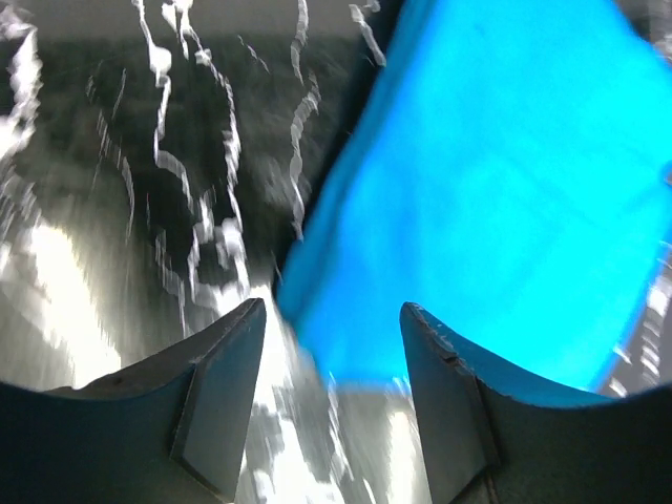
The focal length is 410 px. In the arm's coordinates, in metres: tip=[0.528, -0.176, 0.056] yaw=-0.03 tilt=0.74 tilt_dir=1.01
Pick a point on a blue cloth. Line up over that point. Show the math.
Blue cloth: pixel (505, 204)
Where the gripper would land: (297, 280)
Error right in the image ≈ 0.111 m
Error up in the image ≈ 0.031 m
Image right, in the arm's axes = (cos(yaw), sin(yaw)) = (cos(-0.03), sin(-0.03)) = (1.000, -0.030)
Image up, in the arm's axes = (-sin(yaw), cos(yaw)) = (0.030, 1.000)
Move = error right * image right + error up * image up = 0.111 * (1.000, -0.030) + 0.031 * (0.030, 1.000) = (0.112, 0.028) m
New position = tip + move = (0.528, -0.176) + (0.112, 0.028) = (0.640, -0.148) m
Distance to move = sqrt(0.112^2 + 0.028^2) = 0.115 m
Lined up already (within 0.02 m)? 0.115 >= 0.02, so no
